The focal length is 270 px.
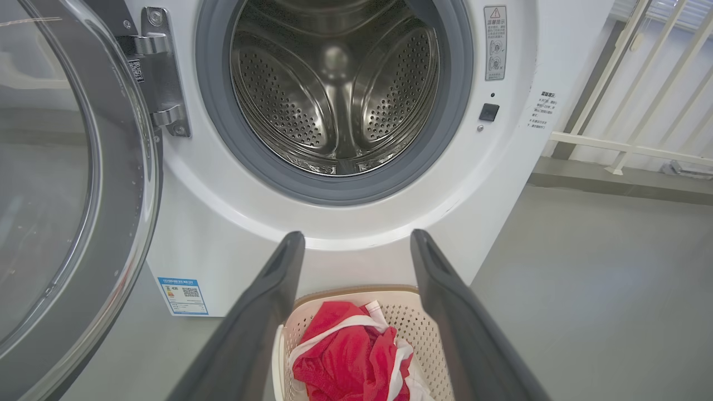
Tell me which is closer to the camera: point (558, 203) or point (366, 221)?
point (366, 221)

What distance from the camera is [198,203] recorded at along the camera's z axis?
398 millimetres

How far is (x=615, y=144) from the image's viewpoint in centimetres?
131.2

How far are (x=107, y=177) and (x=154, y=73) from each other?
5.57 inches

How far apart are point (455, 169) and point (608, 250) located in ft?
3.52

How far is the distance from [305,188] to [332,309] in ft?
0.74

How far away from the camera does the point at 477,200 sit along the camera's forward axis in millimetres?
416

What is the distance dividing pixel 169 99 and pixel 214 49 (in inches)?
3.20

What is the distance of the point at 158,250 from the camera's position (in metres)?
0.43

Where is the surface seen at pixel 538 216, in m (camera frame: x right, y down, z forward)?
(0.761, 0.016, 1.118)

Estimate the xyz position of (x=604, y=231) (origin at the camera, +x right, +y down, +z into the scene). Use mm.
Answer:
(1077, 83, 1135)

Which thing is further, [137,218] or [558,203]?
[558,203]

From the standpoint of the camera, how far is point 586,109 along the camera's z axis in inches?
49.34

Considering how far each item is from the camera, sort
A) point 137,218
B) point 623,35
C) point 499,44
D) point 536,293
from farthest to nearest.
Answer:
1. point 623,35
2. point 536,293
3. point 499,44
4. point 137,218

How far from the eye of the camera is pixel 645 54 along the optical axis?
1.12 metres

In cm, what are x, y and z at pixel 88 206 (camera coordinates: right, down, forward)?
(-23.5, -0.5, 22.4)

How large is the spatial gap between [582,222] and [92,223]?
1543 mm

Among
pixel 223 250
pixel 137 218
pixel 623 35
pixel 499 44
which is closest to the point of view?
pixel 137 218

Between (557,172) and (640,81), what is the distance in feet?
1.74

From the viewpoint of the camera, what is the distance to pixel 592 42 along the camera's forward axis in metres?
0.28

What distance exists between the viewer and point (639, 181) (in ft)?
4.52

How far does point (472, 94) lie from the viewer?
0.35 metres
